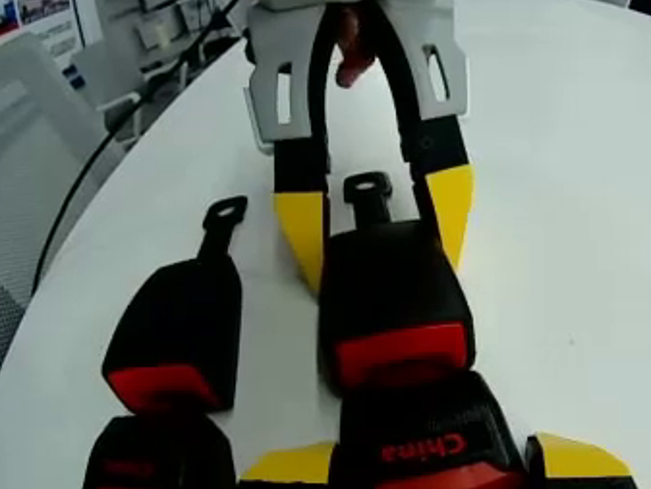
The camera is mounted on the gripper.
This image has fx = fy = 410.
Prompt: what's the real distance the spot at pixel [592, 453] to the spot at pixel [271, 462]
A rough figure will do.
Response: around 8 cm

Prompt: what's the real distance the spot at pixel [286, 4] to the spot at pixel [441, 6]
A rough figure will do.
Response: around 7 cm

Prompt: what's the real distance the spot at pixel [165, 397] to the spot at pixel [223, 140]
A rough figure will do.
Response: around 28 cm

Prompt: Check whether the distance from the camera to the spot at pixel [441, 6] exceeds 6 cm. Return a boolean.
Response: true

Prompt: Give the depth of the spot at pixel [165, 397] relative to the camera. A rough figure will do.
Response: around 14 cm

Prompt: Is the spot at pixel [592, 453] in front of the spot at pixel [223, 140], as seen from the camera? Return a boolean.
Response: true

